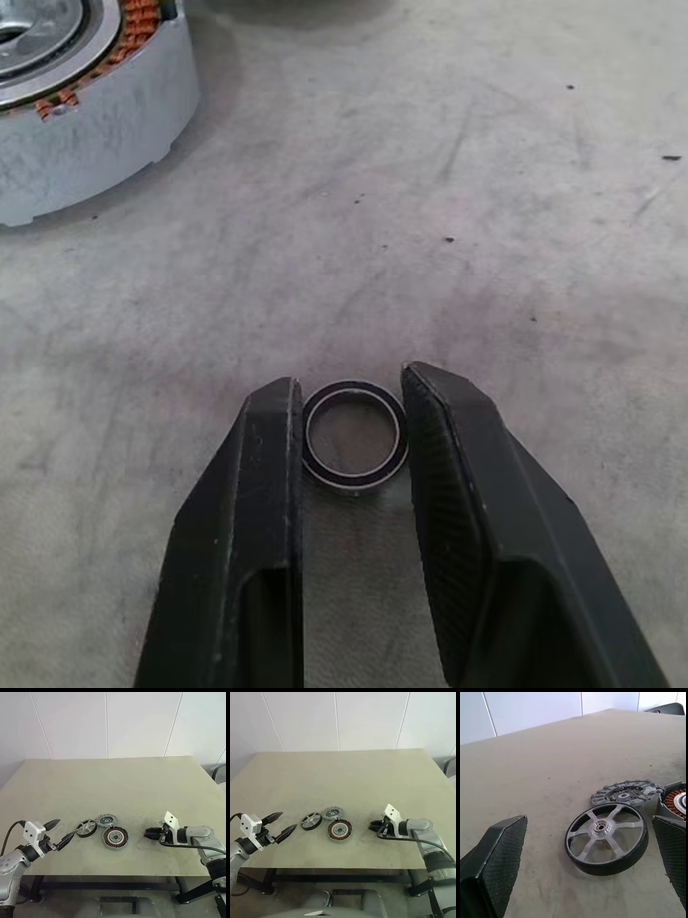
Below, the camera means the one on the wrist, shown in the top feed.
- For this image, determine the depth of the spot at (245,491). In cm, please.
- About 6.8cm.
- I want to know how far the housing seen at (9,88) is from the camera. In cm, please.
- About 11.9cm.
- what is distance of the spot at (488,28) to the camera
In cm, please.
- About 17.7cm.
- Give me the range from the camera to the spot at (470,420). In cm, please.
- About 7.6cm.
- Using depth, how far is the housing seen at (9,88) from the spot at (442,431) (cm)?
- About 11.8cm.
- Tell me the distance from the viewpoint to the spot at (237,239). In cm, please.
- About 13.0cm.
- Which is nearer in depth, the spot at (442,431) or the spot at (137,309)?
- The spot at (442,431).
